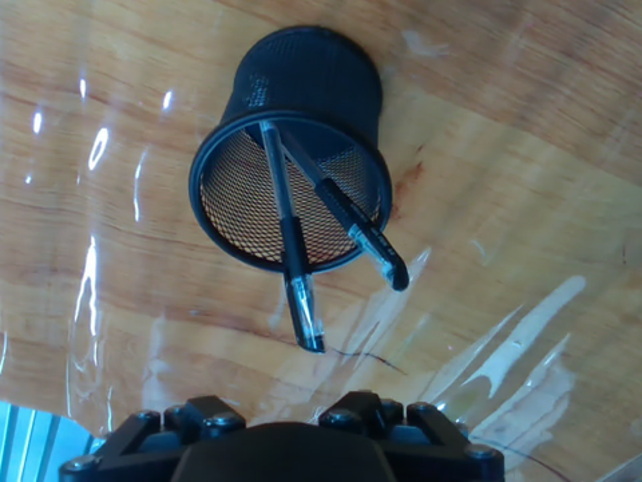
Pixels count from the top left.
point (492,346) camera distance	0.457 meters
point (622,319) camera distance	0.431 meters
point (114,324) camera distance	0.473 meters
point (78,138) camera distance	0.364 meters
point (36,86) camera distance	0.342 meters
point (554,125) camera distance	0.338 meters
